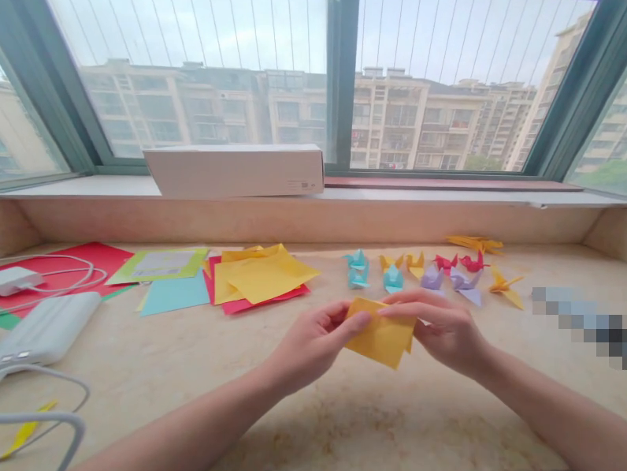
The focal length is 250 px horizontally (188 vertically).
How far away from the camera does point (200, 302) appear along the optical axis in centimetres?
46.0

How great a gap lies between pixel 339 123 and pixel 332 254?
51.7cm

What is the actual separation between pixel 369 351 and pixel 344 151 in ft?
2.374

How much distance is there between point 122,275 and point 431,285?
60.4cm

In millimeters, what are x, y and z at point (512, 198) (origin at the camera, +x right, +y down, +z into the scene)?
(548, -135, 607)

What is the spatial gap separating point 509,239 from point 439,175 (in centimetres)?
35.4

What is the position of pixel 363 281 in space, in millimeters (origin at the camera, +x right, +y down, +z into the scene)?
(98, 115, 467)

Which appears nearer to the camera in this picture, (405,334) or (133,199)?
(405,334)

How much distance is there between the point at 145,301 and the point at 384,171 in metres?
0.759

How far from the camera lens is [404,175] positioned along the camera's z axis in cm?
80.7

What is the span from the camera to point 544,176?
778 millimetres

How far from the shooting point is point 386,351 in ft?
0.825

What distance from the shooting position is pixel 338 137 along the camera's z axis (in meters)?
0.749

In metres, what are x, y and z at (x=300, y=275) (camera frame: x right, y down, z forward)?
(-0.021, 0.104, 0.500)

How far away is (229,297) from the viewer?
1.496 ft

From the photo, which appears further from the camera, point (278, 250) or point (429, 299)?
point (278, 250)

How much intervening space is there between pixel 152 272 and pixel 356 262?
1.363 feet

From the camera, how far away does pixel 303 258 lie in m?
0.610

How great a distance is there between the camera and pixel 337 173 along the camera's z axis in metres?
0.820

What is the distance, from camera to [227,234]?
0.686 meters
